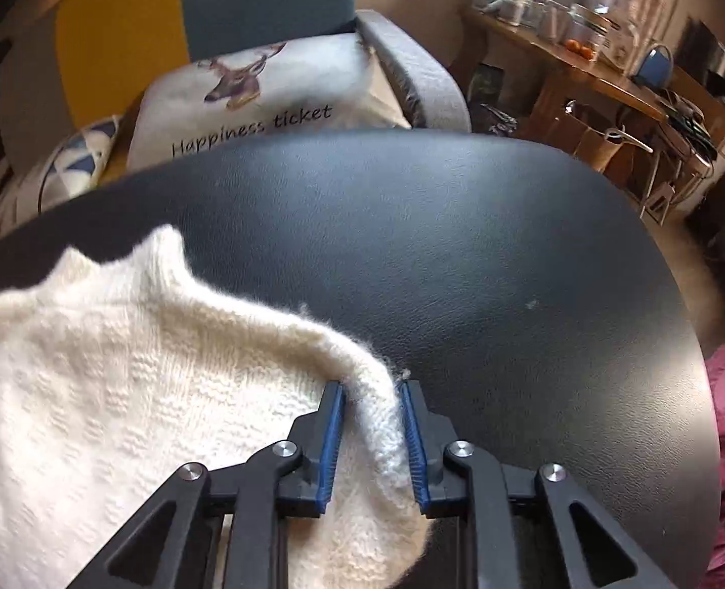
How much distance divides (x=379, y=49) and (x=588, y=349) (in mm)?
510

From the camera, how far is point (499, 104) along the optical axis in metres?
0.843

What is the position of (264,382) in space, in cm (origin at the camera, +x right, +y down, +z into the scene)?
(-4.1, 3.6, 12.1)

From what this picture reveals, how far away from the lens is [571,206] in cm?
20.4

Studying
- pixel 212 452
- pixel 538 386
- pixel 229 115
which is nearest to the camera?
pixel 212 452

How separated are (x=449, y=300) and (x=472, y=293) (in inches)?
0.58

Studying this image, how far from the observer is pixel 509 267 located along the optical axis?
0.171 meters

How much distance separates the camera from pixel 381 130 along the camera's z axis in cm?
23.1

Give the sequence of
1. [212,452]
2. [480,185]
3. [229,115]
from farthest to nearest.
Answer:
[229,115] → [480,185] → [212,452]

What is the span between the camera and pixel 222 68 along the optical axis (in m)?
0.406

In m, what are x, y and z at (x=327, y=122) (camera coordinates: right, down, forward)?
(-0.057, -0.273, 0.439)

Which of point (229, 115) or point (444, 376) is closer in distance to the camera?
point (444, 376)

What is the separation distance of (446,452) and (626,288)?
0.204 metres

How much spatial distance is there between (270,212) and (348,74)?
0.401 meters

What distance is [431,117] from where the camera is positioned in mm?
303

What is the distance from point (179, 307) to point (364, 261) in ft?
0.323

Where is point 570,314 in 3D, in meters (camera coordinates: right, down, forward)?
(0.126, 0.011, 0.158)

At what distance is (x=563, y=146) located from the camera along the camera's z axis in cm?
62.3

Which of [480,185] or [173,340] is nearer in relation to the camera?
[173,340]

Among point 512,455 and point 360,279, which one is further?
point 360,279

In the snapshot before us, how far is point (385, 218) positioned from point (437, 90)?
0.243m

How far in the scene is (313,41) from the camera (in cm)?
44.5

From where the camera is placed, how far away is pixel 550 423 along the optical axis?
0.129m
